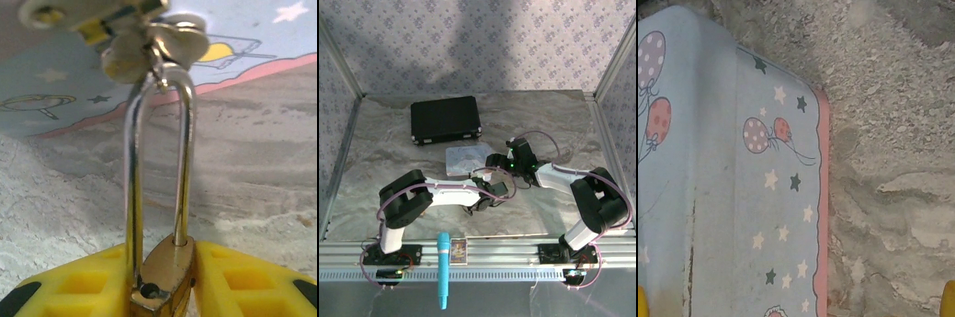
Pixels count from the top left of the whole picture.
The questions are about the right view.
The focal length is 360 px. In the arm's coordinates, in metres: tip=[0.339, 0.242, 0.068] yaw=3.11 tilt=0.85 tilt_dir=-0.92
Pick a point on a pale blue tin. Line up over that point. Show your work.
Pale blue tin: at (727, 176)
Going straight down, the gripper lands at: (876, 278)
Error right in the picture ≈ -0.013 m
Error up in the picture ≈ 0.034 m
Picture right, in the arm's axes = (cos(yaw), sin(yaw)) = (cos(3.11), sin(3.11)) = (-1.000, 0.032)
Picture up, in the arm's axes = (-sin(yaw), cos(yaw)) = (-0.032, -1.000)
Move = error right × picture right + error up × picture up = -0.013 × (-1.000, 0.032) + 0.034 × (-0.032, -1.000) = (0.012, -0.034) m
New position = tip + move = (0.339, 0.242) + (0.012, -0.034) = (0.351, 0.208) m
Length of the move = √(0.012² + (-0.034)²) = 0.036 m
Lined up already (within 0.02 m)? 0.036 ≥ 0.02, so no
